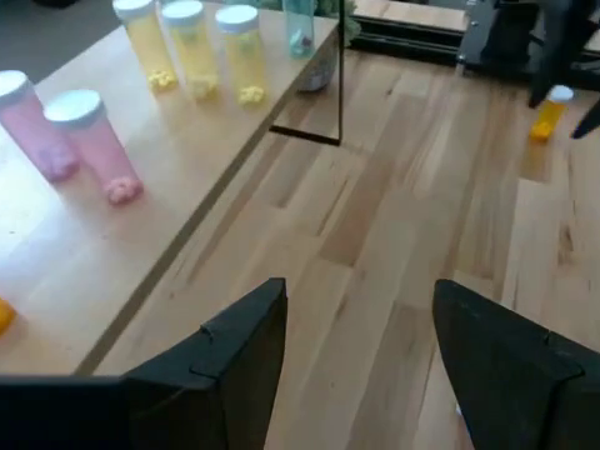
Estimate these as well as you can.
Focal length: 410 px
The gripper backs away from the pink bottle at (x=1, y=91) by moving to the right.
The vertical direction in the image that takes the gripper toward the pink bottle is up.
